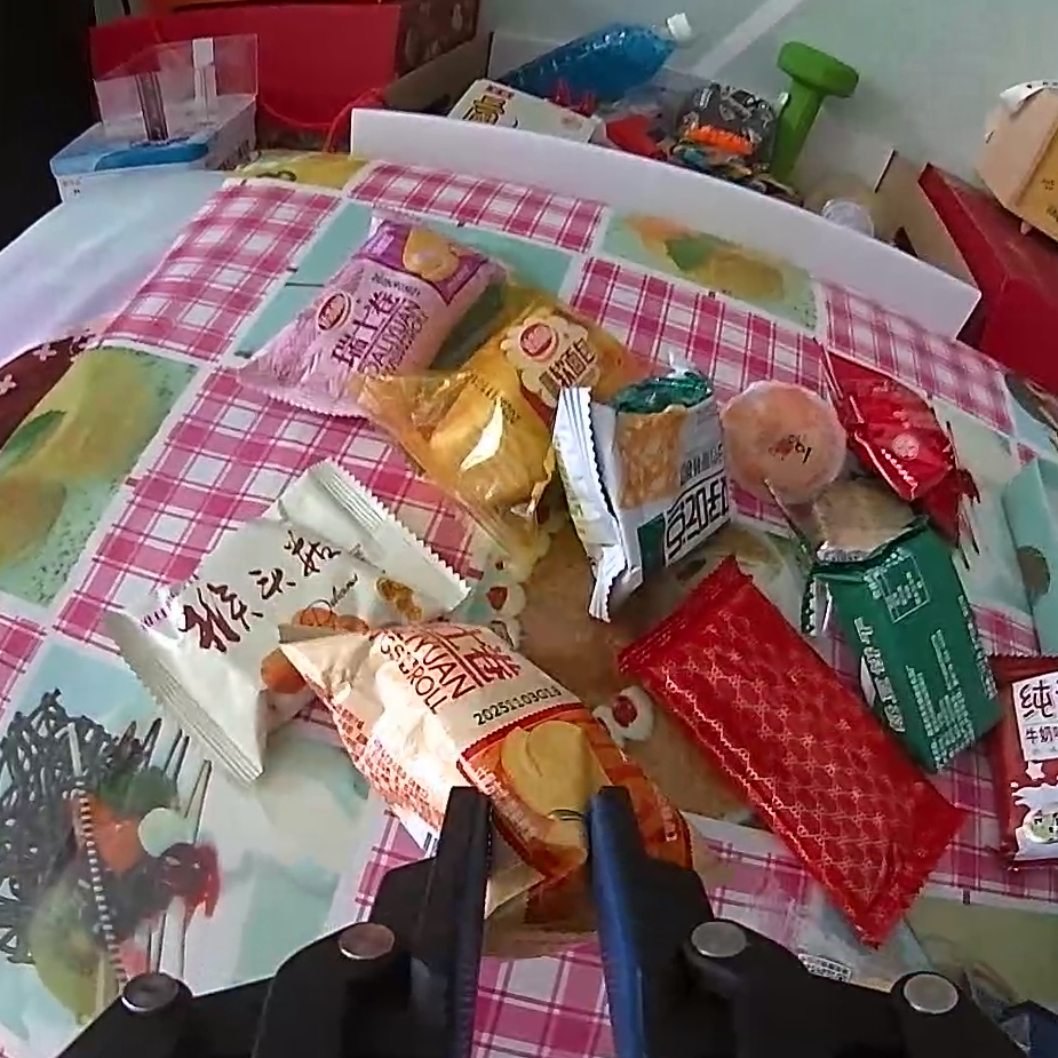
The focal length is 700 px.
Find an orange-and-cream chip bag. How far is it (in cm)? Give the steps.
Pixel: (434, 707)
Opposite edges: (409, 812), (571, 693)
Size in pixels = √((571 − 409)² + (812 − 693)²) = 201 px
Real size ≈ 3.9 cm
Depth = focal length × real size ÷ size in pixels = 700 × 3.9 ÷ 201 = 13.6 cm
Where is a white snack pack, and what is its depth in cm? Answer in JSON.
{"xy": [326, 562], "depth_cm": 19.2}
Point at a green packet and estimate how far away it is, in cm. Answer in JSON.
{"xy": [898, 603], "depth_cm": 19.1}
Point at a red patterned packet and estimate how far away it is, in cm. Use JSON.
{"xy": [764, 707], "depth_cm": 19.9}
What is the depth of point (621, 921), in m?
0.087
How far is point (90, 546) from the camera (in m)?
0.204
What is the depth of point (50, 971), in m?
0.140
